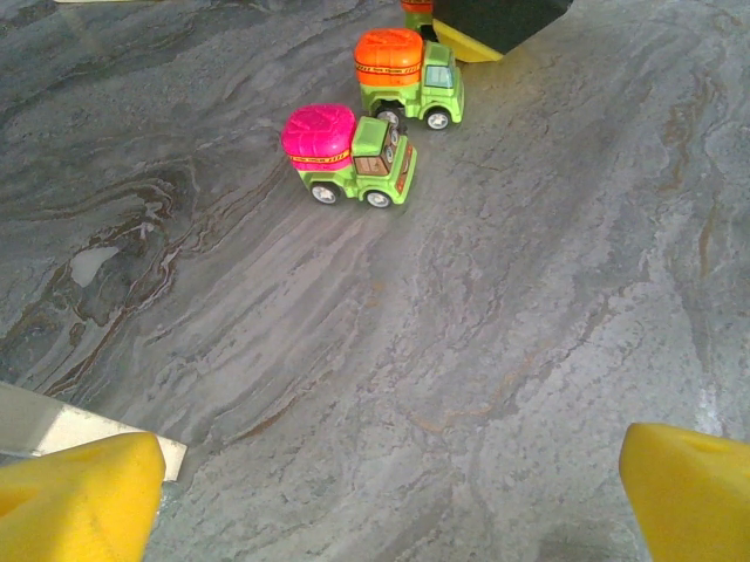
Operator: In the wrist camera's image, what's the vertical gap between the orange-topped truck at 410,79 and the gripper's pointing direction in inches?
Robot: 2.6 in up
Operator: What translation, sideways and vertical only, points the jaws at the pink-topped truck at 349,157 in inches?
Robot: 0.6 in to the left, 1.5 in up
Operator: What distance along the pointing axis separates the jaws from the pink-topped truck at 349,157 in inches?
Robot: 4.5 in
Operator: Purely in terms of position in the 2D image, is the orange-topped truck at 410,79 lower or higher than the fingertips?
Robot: higher
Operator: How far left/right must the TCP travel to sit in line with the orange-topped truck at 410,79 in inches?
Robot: 0.4 in to the right
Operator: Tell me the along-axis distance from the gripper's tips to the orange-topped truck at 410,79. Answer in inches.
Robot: 5.8 in
